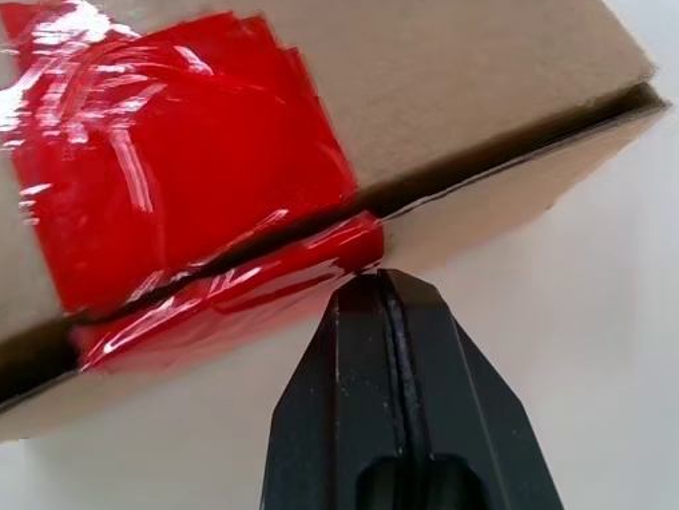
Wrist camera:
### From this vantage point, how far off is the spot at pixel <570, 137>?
8.8 cm

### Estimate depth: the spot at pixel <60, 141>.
7.9 cm

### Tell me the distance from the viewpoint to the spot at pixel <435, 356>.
6.8 cm

